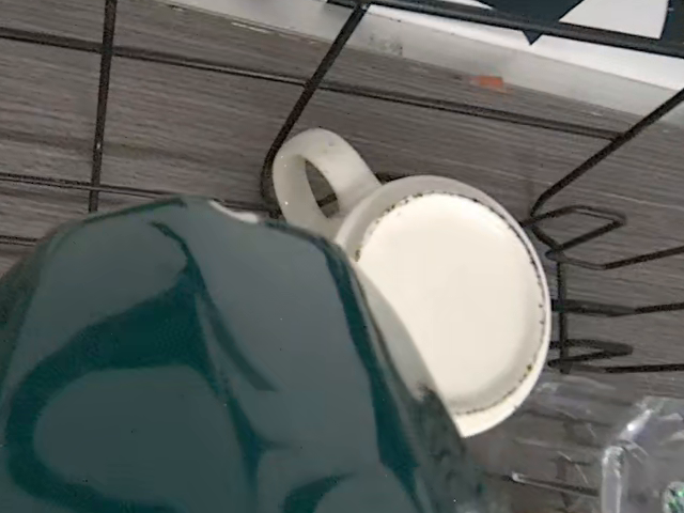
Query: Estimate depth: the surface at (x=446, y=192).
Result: 25.6 cm
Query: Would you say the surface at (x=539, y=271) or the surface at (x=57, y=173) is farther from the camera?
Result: the surface at (x=57, y=173)
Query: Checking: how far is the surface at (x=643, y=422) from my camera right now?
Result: 25.8 cm
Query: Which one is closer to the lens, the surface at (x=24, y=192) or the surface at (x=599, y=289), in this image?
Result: the surface at (x=24, y=192)
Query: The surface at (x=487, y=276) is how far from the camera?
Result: 24.8 cm
